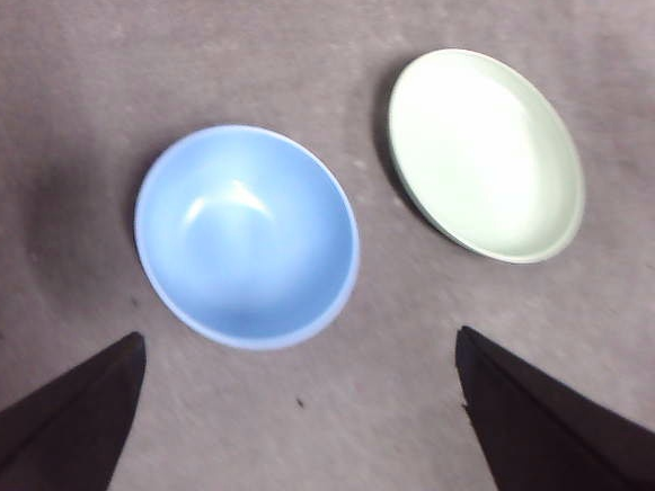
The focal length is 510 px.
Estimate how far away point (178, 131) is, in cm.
37.0
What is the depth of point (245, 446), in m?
0.315
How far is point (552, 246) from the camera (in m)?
0.438
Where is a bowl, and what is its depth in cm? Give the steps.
Pixel: (247, 235)
Opposite edges: (134, 237), (357, 237)
Span in pixels = 357 - 134 = 223 px
True span ~ 14.0 cm
Depth = focal length * true span / span in pixels = 510 * 14.0 / 223 = 32.0 cm
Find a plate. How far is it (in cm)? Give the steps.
Pixel: (486, 153)
Opposite edges: (409, 63), (559, 250)
Span in pixels = sqrt((559 - 409)**2 + (250 - 63)**2) = 240 px
True span ~ 20.4 cm
Depth = focal length * true span / span in pixels = 510 * 20.4 / 240 = 43.4 cm
